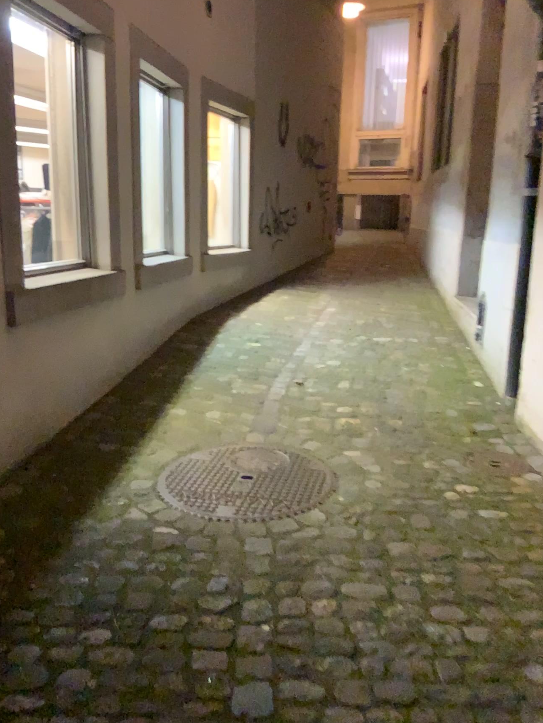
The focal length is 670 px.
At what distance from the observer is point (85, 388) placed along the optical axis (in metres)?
3.35

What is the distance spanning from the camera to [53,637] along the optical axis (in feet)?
5.78

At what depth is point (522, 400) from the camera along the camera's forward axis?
318cm

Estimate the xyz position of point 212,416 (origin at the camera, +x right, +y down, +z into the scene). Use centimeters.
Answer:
(-29, 27, 333)

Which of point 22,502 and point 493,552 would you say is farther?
point 22,502

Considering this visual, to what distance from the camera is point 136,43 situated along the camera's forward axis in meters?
3.78

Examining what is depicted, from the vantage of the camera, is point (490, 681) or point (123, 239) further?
point (123, 239)

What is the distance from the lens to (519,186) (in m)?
3.33

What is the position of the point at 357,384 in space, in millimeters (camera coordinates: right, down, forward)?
(483, 132, 3771)

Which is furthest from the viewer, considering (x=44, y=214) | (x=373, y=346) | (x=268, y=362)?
(x=373, y=346)

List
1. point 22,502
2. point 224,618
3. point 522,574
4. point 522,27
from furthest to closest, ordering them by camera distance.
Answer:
point 522,27 → point 22,502 → point 522,574 → point 224,618

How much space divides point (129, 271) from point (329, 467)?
1.72 meters

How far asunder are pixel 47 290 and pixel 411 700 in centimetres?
216

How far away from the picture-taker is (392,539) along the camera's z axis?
87.3 inches

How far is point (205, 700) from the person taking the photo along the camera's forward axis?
5.10ft

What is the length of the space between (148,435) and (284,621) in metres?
1.46

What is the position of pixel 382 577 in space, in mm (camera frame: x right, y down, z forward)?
(332, 646, 2005)

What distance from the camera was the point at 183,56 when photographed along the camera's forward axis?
4.56 meters

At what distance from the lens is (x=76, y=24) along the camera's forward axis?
3096 millimetres

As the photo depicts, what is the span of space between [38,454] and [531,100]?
2.74 meters

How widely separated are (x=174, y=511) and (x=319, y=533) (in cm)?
53

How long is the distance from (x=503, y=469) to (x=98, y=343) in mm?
2043
